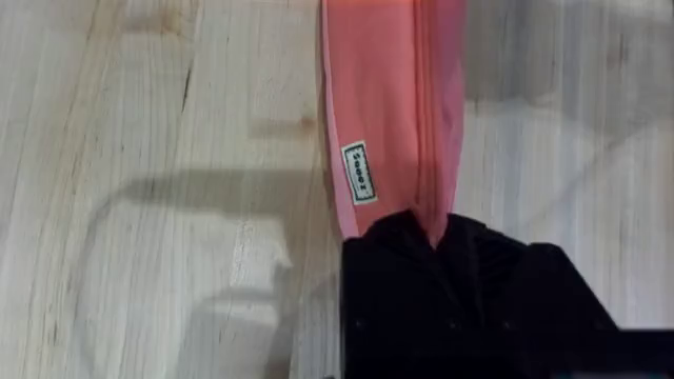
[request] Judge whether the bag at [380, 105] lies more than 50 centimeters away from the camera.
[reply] No
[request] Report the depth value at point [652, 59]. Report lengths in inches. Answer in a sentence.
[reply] Point [652, 59] appears at a camera distance of 12.7 inches.
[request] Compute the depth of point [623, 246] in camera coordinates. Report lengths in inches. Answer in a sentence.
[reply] In this image, the depth of point [623, 246] is roughly 11.9 inches.
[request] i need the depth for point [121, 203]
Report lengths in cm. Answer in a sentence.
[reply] Seen from the camera, point [121, 203] lies at a depth of 24.9 centimeters.
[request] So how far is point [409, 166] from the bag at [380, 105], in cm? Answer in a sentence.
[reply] Measured point to point, point [409, 166] and the bag at [380, 105] are 3.5 centimeters apart.
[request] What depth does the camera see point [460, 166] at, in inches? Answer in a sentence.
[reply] From where the picture was taken, point [460, 166] is about 11.3 inches away.
